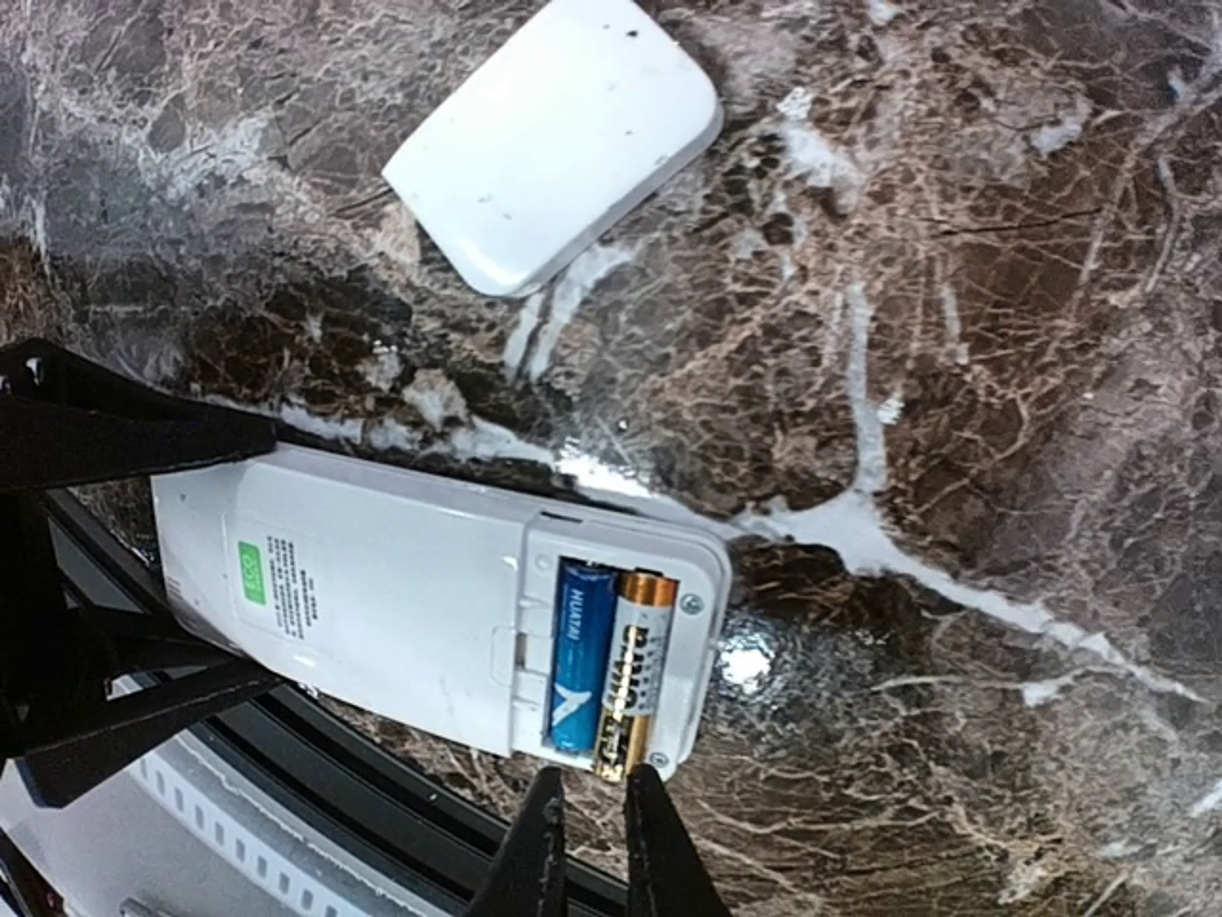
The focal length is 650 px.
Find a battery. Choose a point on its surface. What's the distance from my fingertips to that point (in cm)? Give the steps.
Where the fingertips would meet: pixel (595, 791), depth ≈ 9.4 cm
Battery: pixel (646, 593), depth ≈ 11.0 cm
Ahead = object depth - fingertip depth = 11.0 - 9.4 = 1.6 cm
Right of the fingertips ≈ 0.9 cm
Down from the fingertips ≈ -2.9 cm
Distance = √(ahead² + right² + down²) = √(1.6² + 0.9² + (-2.9)²) = 3.4 cm
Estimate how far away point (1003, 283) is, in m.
0.09
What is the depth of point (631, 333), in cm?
11.5
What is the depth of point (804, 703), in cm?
12.3
